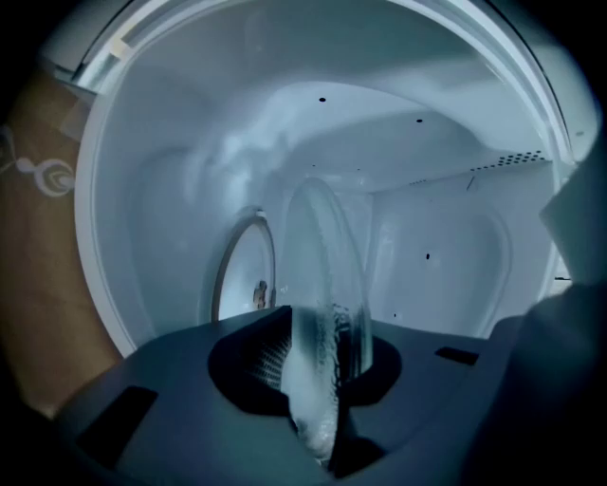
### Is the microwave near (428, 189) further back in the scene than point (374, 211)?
no

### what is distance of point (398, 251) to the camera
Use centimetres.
approx. 19.1 cm

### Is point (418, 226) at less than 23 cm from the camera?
yes

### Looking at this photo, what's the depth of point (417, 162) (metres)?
approx. 0.097 m

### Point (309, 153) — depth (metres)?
approx. 0.133 m

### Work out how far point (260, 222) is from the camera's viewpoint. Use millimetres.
approx. 145 mm

